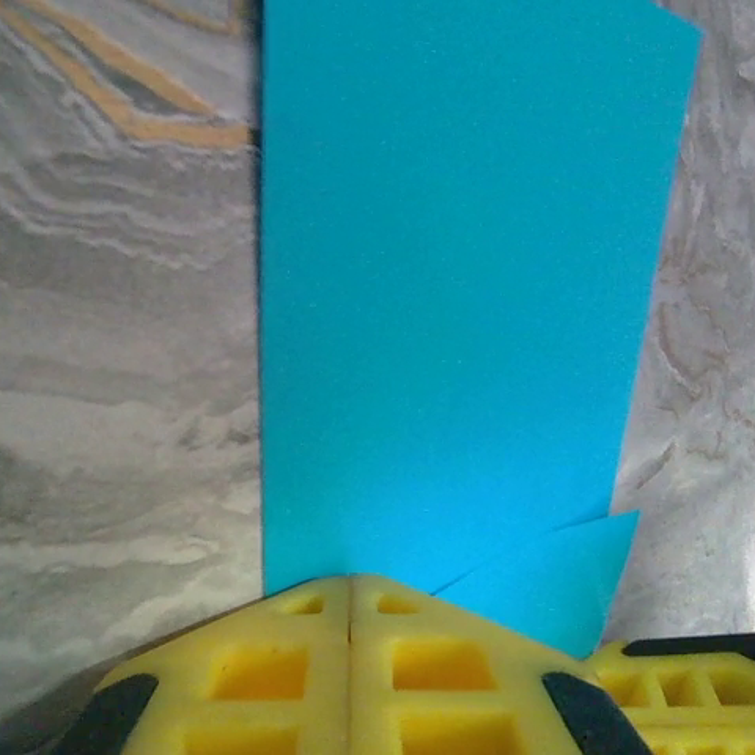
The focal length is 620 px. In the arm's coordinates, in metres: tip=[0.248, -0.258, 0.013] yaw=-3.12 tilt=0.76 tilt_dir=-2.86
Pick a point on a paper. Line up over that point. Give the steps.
Paper: pixel (455, 283)
Going straight down, the gripper lands at: (338, 605)
Offset right in the picture ≈ 0.023 m
Offset up in the picture ≈ 0.047 m
Picture right, in the arm's axes = (cos(yaw), sin(yaw)) = (cos(-3.12), sin(-3.12)) = (-1.000, -0.022)
Picture up, in the arm's axes = (-sin(yaw), cos(yaw)) = (0.022, -1.000)
Move = offset right · picture right + offset up · picture up = 0.023 · (-1.000, -0.022) + 0.047 · (0.022, -1.000) = (-0.022, -0.048) m
New position = tip + move = (0.248, -0.258) + (-0.022, -0.048) = (0.226, -0.306) m
Distance to move = √((-0.022)² + (-0.048)²) = 0.053 m
Lined up before moving (within 0.02 m)? 0.053 ≥ 0.02, so no
